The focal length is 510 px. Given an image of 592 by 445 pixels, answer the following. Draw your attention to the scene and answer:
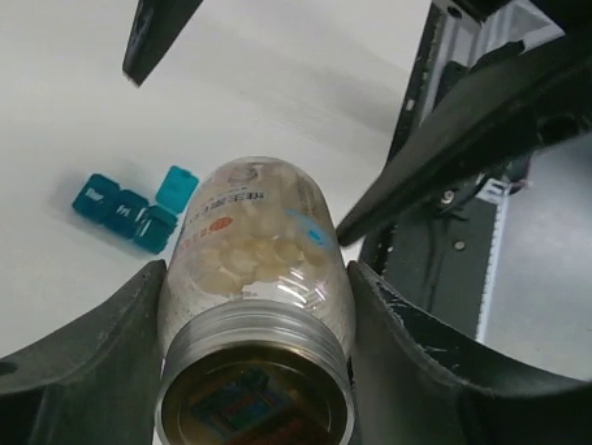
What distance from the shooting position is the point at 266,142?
0.528m

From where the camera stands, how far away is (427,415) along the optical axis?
0.076m

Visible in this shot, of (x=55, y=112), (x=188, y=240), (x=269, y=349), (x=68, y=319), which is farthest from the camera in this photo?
(x=55, y=112)

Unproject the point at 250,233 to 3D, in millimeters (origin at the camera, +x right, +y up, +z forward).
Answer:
(-11, -3, 123)

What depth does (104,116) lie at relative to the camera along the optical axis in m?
0.478

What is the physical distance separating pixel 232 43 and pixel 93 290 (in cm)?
29.9

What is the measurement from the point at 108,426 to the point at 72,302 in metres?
0.375

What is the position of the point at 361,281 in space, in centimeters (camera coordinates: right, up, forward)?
(1.6, -1.5, 13.1)

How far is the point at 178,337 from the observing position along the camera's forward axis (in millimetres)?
106

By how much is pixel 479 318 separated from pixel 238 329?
19.74 inches

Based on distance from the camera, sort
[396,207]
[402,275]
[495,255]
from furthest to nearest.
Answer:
[495,255] > [402,275] > [396,207]

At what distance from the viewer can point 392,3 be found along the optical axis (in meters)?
0.643

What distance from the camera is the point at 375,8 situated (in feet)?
2.071

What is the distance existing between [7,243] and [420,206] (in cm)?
41.1

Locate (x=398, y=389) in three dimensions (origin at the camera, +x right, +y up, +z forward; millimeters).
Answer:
(18, -29, 91)

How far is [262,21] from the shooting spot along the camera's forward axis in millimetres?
569

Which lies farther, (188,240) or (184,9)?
(184,9)

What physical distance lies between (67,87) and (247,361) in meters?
0.457

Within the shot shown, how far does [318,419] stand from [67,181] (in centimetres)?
41.0

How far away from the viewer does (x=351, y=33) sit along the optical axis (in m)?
0.608

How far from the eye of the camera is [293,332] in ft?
0.331

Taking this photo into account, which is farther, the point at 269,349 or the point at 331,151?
the point at 331,151

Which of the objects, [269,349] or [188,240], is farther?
[188,240]
